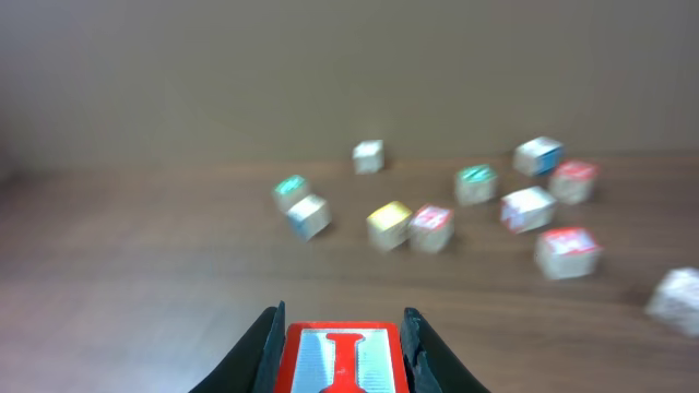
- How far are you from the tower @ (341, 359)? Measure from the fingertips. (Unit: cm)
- It's 1.5 centimetres.
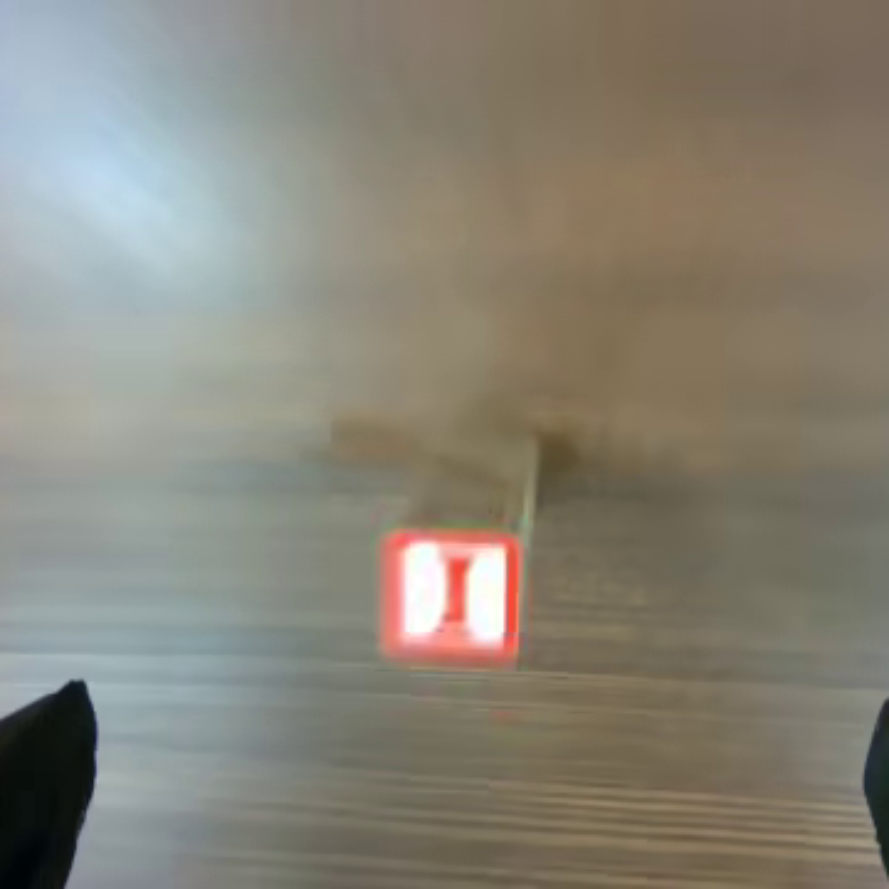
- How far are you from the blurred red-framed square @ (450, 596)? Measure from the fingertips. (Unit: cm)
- It's 9.8 centimetres.
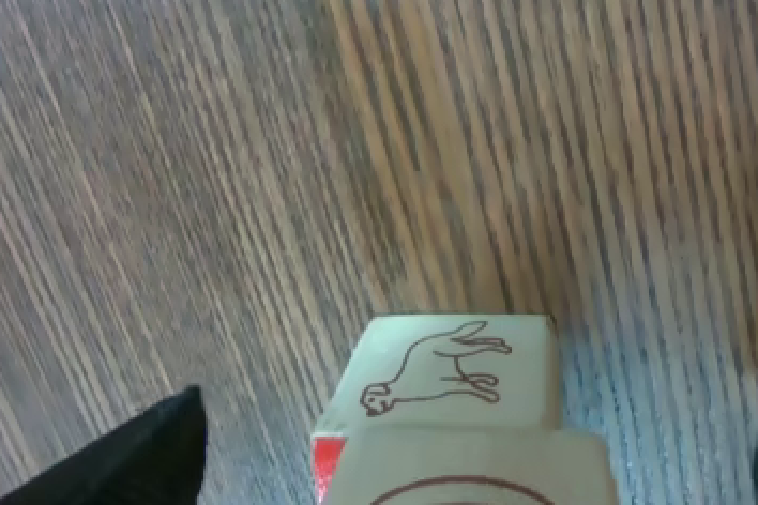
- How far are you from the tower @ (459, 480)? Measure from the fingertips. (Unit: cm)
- It's 2.4 centimetres.
